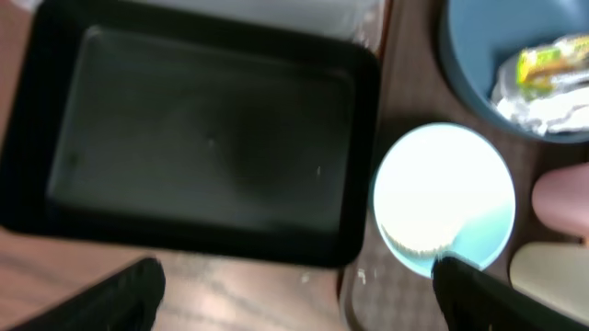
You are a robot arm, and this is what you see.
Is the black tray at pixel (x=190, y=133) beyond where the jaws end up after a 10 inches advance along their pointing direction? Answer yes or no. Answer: No.
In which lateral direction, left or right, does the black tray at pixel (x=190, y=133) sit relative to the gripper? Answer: Left.
